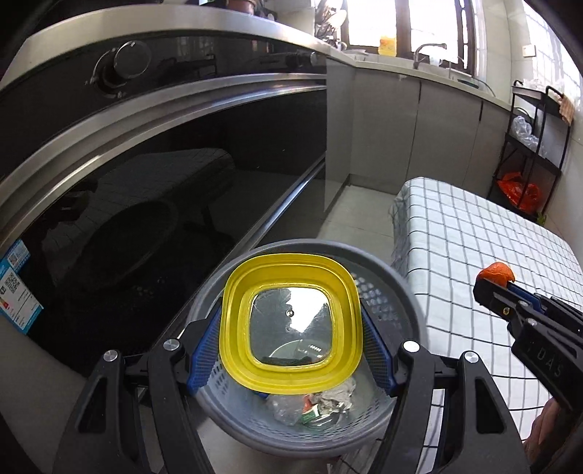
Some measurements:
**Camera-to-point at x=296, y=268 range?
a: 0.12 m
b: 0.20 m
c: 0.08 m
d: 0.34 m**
a: 0.12 m

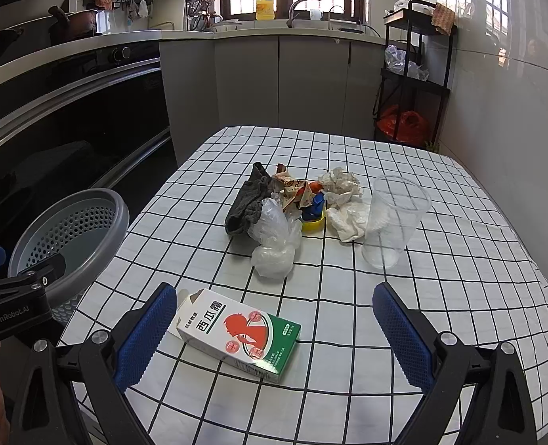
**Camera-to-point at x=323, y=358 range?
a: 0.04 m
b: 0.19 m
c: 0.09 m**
b: 0.19 m

